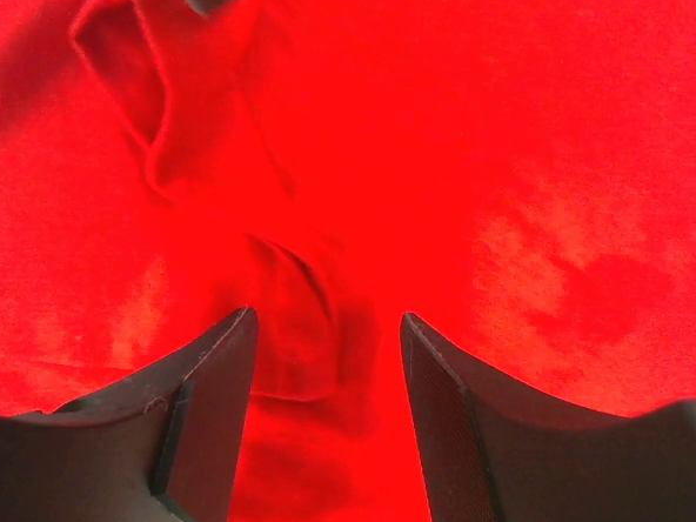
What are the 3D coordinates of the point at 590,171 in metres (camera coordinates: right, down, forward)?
(0.086, -0.032, 0.167)

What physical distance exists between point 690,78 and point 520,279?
9.0cm

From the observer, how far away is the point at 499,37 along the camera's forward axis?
155 millimetres

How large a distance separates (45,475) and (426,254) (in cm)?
13.8

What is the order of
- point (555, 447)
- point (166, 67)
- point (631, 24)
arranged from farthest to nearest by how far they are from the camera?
point (631, 24) → point (166, 67) → point (555, 447)

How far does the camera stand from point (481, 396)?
0.262ft

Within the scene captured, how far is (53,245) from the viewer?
15.3 centimetres

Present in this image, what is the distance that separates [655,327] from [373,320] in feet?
0.36

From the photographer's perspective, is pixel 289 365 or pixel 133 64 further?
pixel 289 365

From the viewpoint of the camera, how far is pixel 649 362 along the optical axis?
183mm

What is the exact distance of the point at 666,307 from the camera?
0.18 meters

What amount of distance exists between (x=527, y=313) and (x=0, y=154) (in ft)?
0.63

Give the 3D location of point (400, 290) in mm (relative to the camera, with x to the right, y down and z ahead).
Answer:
(19, 11, 169)

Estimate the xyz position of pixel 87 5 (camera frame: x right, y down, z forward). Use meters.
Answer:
(-0.077, -0.076, 0.133)

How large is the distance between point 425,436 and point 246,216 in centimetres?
8.9

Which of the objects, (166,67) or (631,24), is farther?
(631,24)

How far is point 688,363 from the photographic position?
18.5cm

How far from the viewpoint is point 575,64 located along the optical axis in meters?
0.16

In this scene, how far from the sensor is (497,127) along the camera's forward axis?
0.16m

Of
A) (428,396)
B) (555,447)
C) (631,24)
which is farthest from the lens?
(631,24)

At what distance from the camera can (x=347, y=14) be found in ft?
0.49

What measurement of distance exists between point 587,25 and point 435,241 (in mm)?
88
